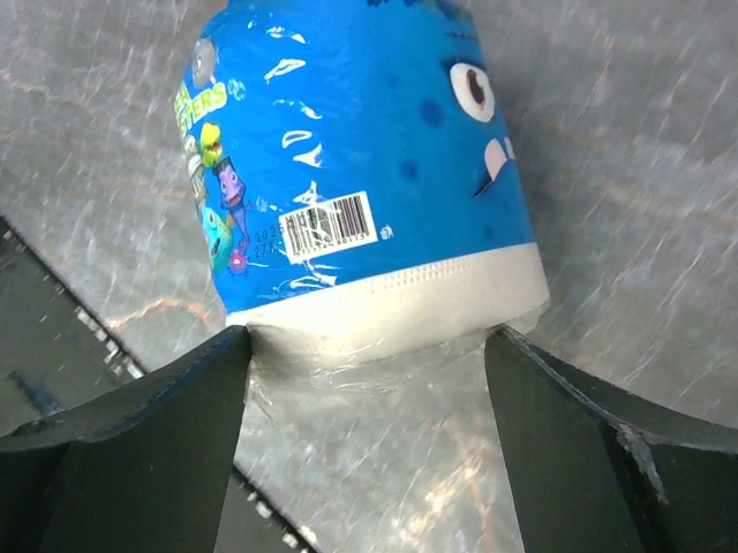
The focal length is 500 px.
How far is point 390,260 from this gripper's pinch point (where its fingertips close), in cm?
3.3

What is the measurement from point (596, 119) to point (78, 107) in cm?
28.2

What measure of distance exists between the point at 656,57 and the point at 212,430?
22.0 centimetres

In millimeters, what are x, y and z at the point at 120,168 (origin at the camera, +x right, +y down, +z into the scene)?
(-142, -62, 285)

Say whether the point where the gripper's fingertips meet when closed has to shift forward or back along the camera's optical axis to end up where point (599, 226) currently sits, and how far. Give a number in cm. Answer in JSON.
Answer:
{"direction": "forward", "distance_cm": 6.3}

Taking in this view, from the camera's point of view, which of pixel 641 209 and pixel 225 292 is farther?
pixel 641 209

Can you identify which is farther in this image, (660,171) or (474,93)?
(660,171)

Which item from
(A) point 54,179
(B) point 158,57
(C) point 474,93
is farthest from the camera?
(A) point 54,179

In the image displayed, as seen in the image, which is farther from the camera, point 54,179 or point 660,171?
point 54,179

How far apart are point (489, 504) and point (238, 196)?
18.1cm

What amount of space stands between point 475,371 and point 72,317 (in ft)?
0.78

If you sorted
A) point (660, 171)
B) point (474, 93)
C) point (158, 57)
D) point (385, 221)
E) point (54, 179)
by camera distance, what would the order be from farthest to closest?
point (54, 179) > point (158, 57) > point (660, 171) > point (474, 93) > point (385, 221)

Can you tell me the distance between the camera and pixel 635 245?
8.20 inches

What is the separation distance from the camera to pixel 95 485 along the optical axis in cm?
6.5

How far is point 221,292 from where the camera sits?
0.488 ft

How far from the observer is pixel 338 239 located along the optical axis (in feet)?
0.42

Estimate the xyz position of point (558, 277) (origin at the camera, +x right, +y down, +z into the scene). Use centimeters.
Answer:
(8.3, 0.0, 21.8)

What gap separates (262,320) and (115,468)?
68 mm

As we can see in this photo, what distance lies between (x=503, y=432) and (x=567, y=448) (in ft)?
0.14

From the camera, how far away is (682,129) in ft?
0.66

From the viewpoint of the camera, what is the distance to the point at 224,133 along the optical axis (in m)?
0.14

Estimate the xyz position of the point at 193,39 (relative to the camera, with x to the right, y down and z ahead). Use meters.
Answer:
(-0.095, -0.128, 0.268)

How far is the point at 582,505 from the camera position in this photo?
82 millimetres

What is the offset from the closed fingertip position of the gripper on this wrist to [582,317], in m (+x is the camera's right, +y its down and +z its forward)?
(0.093, 0.000, 0.066)

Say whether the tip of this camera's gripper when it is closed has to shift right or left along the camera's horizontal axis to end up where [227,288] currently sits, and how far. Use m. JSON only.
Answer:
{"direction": "left", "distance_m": 0.041}

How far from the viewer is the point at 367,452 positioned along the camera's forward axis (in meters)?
0.24

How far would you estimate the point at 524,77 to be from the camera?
22.0cm
